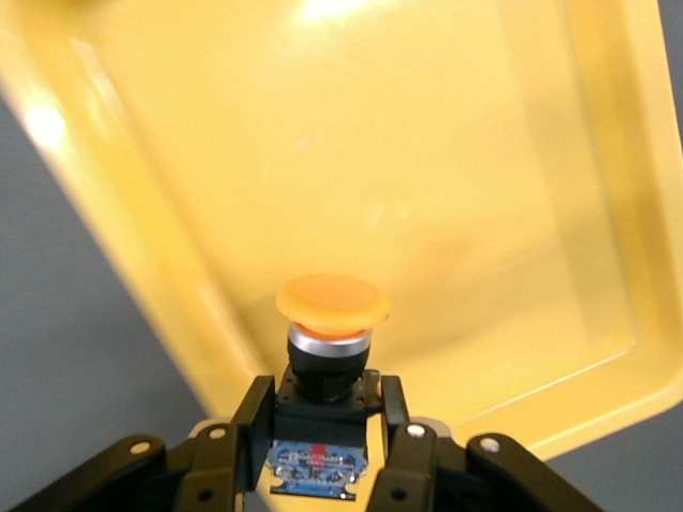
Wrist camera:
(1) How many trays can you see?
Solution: There is one tray.
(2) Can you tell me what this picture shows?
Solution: A black gripper with an orange-capped, silver-ringed part between its arms is in front of a shiny yellow tray on a grey surface.
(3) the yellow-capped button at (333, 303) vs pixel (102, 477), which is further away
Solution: yellow-capped button at (333, 303)
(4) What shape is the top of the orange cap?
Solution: Round, like a flattened dome.
